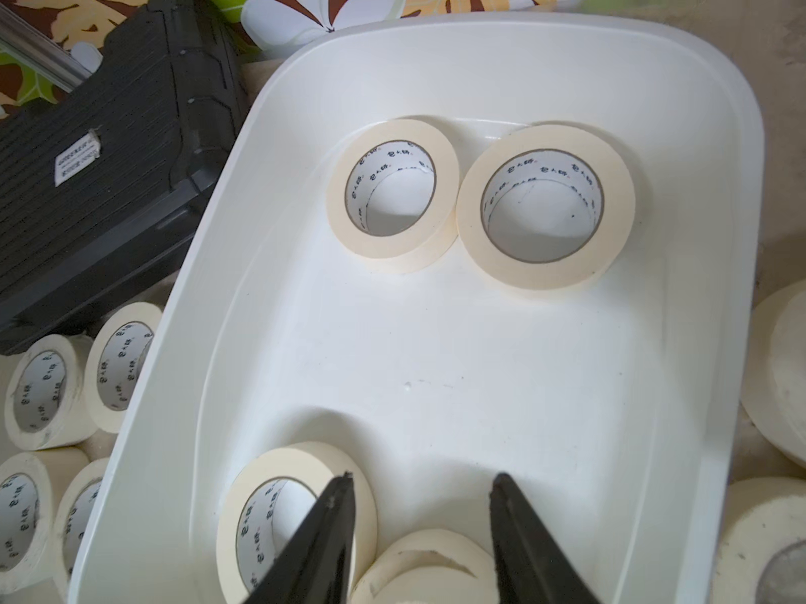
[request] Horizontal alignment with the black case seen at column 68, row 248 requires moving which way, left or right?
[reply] From what I can see, left.
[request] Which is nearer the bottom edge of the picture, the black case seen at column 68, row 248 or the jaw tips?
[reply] The jaw tips are closer to the bottom edge than the black case seen at column 68, row 248.
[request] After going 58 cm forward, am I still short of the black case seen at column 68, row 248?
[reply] no
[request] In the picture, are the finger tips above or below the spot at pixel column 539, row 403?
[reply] In the picture, the finger tips are below the spot at pixel column 539, row 403.
